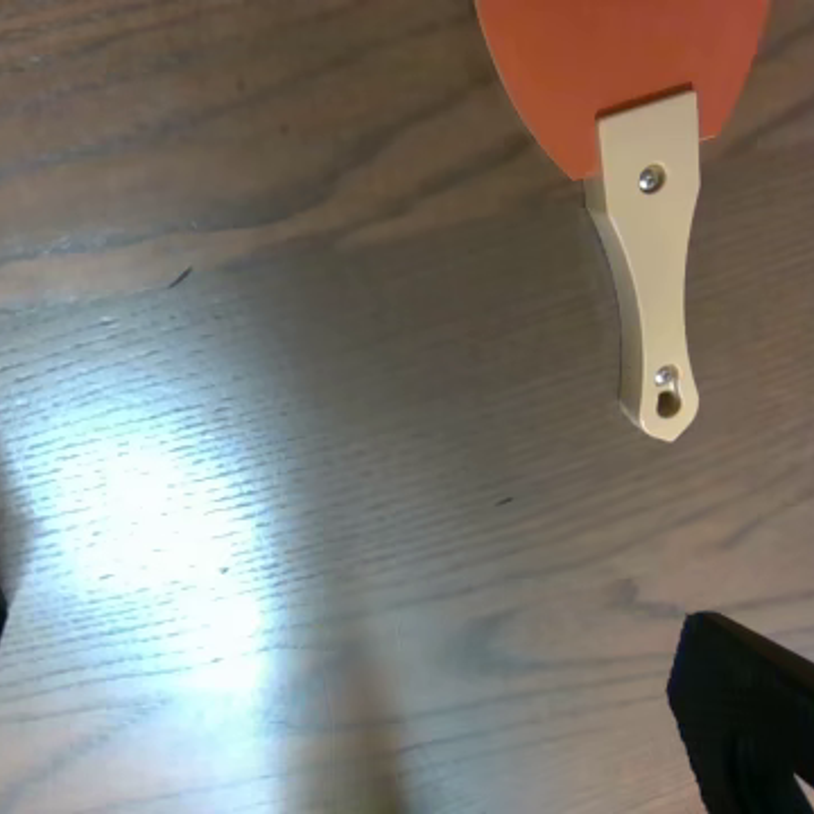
from the fingertips, is the orange scraper under 490 millimeters away
Write 1 for yes and 0 for no. 1
